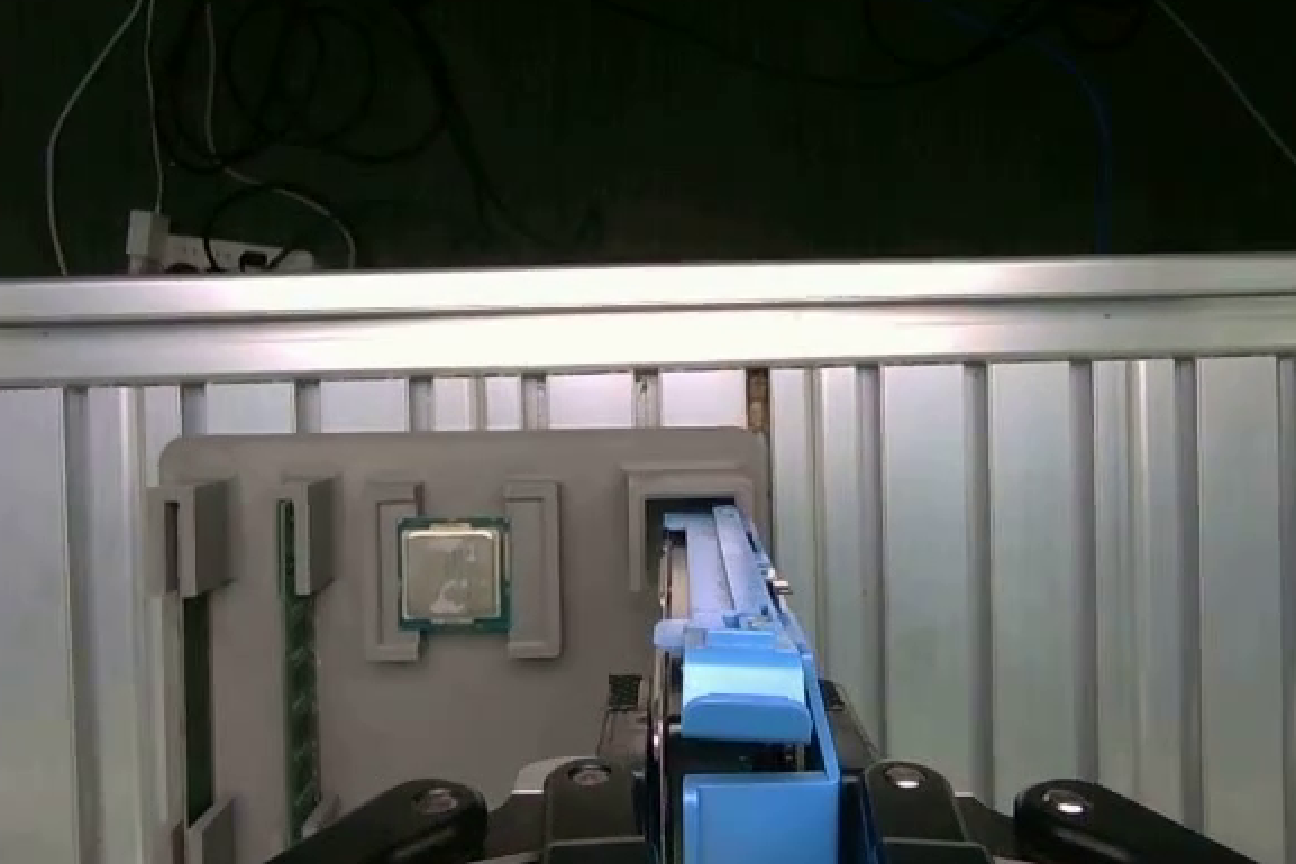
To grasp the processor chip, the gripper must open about 3.6 cm.
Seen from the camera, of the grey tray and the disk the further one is the grey tray.
